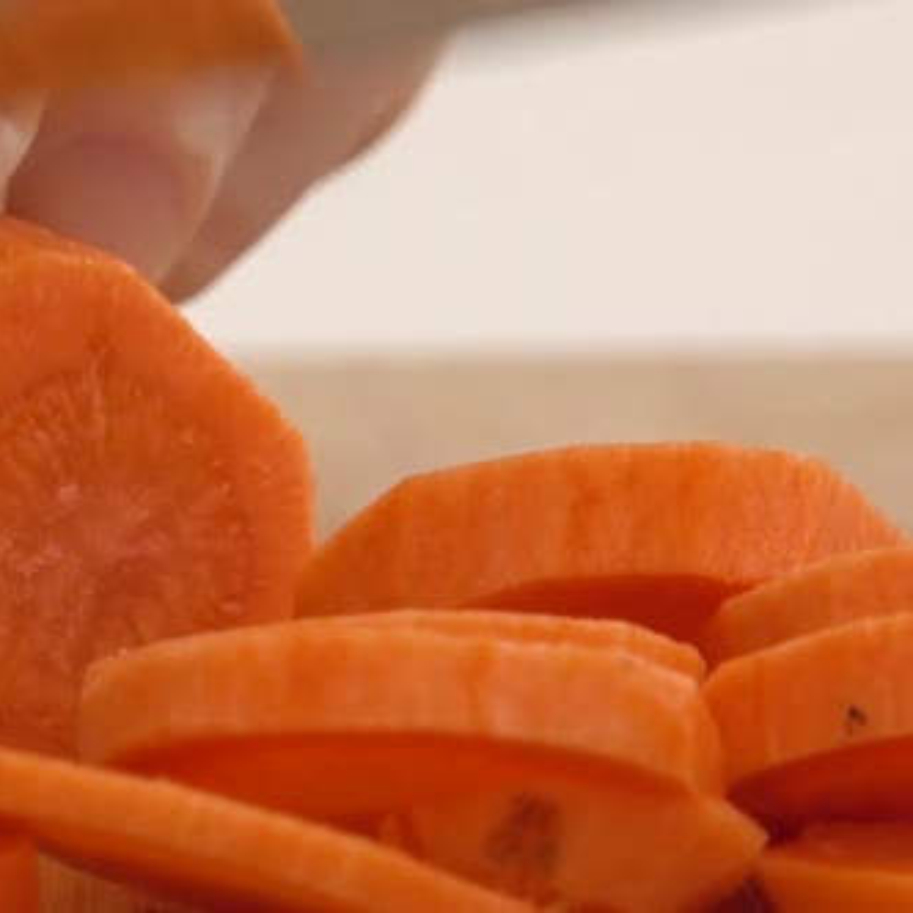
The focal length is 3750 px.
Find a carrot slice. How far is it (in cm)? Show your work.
Pixel: (389, 713)
Opposite edges: (81, 708), (713, 724)
Size in the image = √((713 - 81)² + (724 - 708)²) = 632 px
Real size ≈ 3.4 cm
Depth = focal length · real size / size in the image = 3750 · 3.4 / 632 = 20.2 cm
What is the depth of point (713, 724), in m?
0.206
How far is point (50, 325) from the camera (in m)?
0.238
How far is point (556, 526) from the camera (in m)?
0.227
